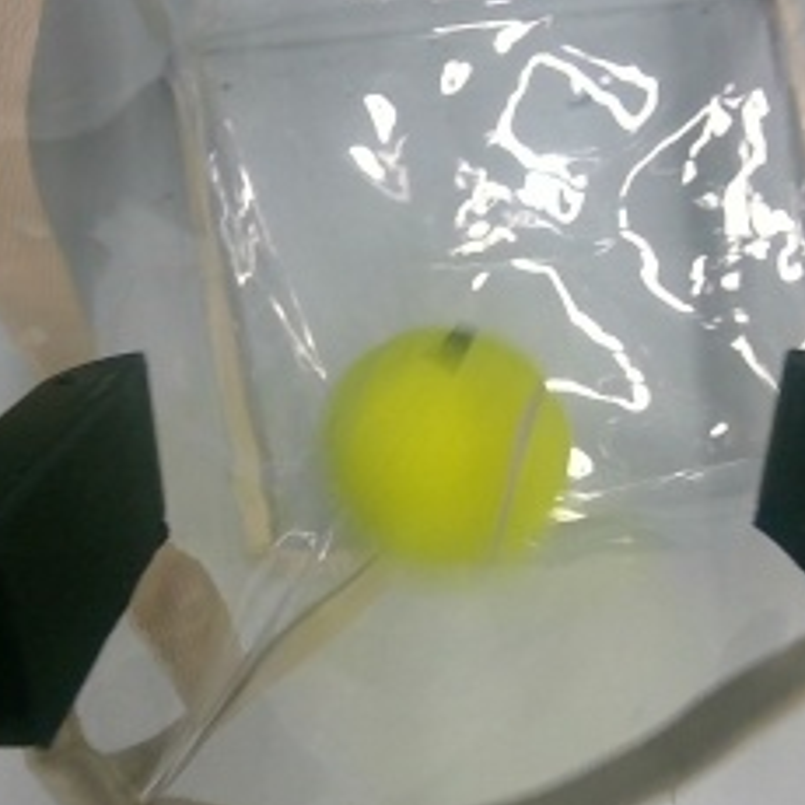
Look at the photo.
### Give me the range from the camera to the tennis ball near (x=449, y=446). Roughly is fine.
11 inches

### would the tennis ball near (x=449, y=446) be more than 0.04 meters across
yes

